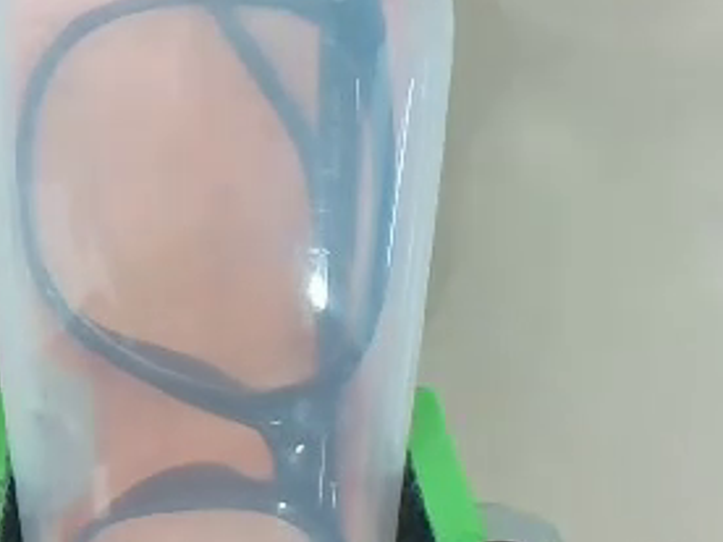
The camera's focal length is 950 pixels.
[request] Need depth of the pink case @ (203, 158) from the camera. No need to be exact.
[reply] Around 0.12 metres
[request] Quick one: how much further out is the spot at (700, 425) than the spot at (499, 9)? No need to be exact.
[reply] Around 0.07 metres
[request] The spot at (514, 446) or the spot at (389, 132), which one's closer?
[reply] The spot at (389, 132)
